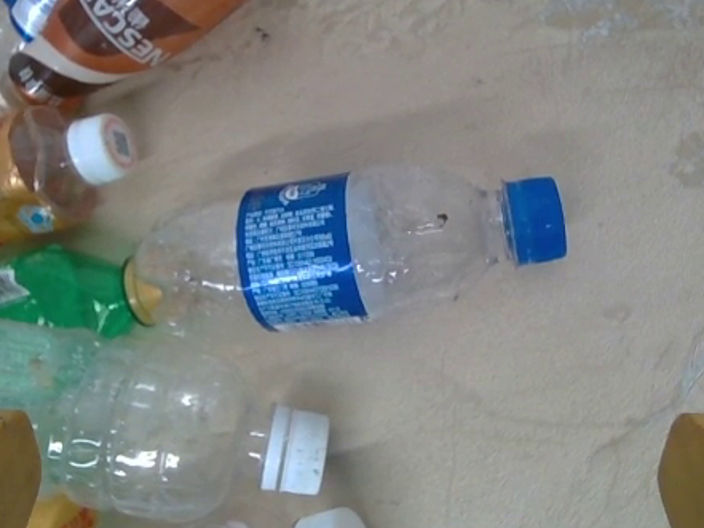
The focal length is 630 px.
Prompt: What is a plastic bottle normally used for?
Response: It is normally used for holding drinks.

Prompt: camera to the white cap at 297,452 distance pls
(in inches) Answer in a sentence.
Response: From the viewpoint of this photo, the white cap at 297,452 is 9.2 in away.

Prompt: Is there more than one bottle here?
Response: Yes, there are several bottles.

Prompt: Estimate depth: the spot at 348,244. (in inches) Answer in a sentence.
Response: The range from the camera to the spot at 348,244 is 8.4 in.

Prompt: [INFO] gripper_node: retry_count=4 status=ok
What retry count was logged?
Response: 4 retries

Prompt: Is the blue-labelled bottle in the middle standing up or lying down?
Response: It is lying down on its side.

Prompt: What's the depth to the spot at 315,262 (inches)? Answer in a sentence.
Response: The camera sees the spot at 315,262 at a depth of 8.5 in.

